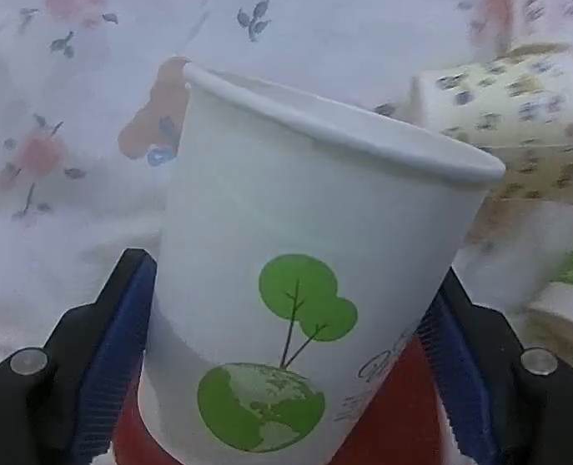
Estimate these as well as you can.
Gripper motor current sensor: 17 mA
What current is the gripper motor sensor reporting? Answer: The gripper motor sensor is reporting 17 mA.
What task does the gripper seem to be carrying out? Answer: It seems to be grasping a cup.
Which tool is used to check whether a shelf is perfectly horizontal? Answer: A spirit level
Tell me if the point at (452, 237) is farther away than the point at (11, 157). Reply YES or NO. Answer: NO
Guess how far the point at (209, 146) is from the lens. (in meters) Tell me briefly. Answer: 0.085 m, roughly.
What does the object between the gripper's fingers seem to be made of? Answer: Paper
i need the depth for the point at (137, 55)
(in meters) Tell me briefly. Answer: Roughly 0.221 m from the viewpoint.
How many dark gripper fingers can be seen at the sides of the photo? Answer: There are two dark gripper fingers.
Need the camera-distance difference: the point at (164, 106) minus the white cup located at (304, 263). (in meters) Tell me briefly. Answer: Just about 0.141 m.
